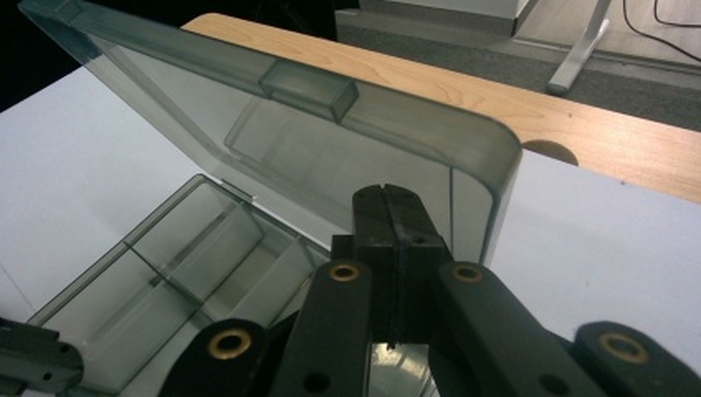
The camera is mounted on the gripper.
camera-nearest of the surface at (591, 192) and the surface at (433, 50) = the surface at (591, 192)
the surface at (600, 32) distance from lens = 4.6 feet
the surface at (640, 63) range from camera = 4.2 feet
depth to the surface at (539, 210) = 0.8 feet
distance camera to the surface at (495, 57) = 4.7 feet
sensor-to-surface at (391, 373) distance = 0.6 feet
